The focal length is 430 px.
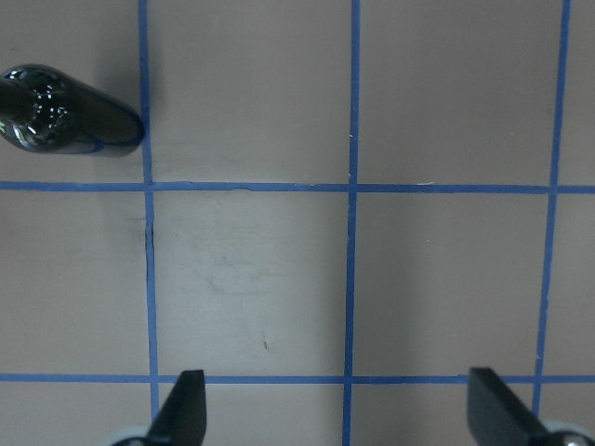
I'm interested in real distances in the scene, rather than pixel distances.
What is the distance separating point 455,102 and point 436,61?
5.1cm

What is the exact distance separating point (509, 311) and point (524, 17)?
0.347 m

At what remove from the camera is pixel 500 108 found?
0.501 metres

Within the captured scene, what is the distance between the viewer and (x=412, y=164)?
50.6 cm

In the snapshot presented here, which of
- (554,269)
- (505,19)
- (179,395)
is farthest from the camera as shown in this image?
(554,269)

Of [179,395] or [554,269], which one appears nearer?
[179,395]

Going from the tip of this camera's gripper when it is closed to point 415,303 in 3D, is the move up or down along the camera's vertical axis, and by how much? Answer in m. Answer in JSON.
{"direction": "down", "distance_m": 0.041}

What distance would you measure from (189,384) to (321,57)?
433mm

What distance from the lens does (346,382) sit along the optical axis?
0.535 meters

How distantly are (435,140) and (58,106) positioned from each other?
1.267 feet

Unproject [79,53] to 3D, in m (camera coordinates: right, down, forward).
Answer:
(-0.251, -0.191, 0.485)

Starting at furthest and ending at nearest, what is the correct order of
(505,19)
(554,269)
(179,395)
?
1. (554,269)
2. (505,19)
3. (179,395)

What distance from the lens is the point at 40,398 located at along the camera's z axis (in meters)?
0.531

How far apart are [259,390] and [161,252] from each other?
0.688ft

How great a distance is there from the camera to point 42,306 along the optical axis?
517 millimetres

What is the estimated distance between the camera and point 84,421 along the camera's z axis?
0.535 metres

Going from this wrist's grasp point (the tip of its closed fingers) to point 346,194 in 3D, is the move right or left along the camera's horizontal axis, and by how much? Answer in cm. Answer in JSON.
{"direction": "right", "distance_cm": 4.1}

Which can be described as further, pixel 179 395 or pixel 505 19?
pixel 505 19

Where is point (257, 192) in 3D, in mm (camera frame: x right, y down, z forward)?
(-52, -35, 507)

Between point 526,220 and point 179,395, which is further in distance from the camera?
point 526,220

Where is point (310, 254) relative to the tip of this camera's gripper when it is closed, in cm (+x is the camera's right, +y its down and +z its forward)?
(-0.1, -2.0, 35.6)

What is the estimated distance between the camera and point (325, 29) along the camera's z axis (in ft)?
1.598

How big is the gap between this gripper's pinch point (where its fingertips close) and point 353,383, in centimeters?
40.5

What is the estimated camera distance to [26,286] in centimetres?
51.4

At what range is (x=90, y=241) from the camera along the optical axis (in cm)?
51.0

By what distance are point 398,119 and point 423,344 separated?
0.275 metres

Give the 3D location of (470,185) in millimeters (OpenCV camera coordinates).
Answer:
(201, -44, 510)
